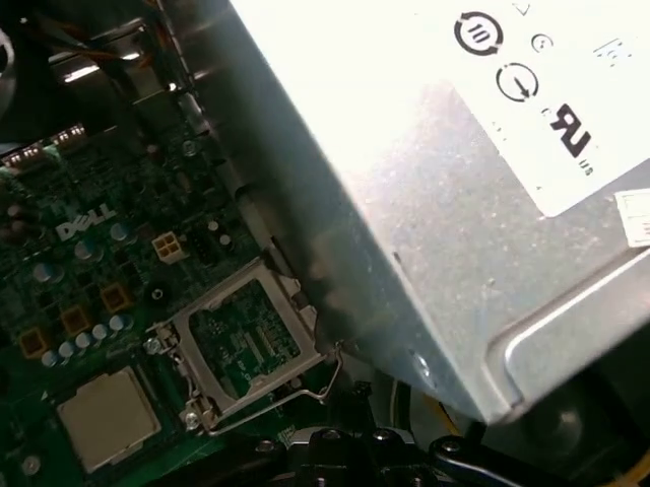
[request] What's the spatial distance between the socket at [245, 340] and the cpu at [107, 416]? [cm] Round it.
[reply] 6 centimeters
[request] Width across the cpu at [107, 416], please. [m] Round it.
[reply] 0.03 meters
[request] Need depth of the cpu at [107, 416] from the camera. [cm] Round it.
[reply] 16 centimeters
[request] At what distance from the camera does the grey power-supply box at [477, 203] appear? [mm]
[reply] 48 millimeters
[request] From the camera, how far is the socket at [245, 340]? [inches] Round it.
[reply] 7 inches
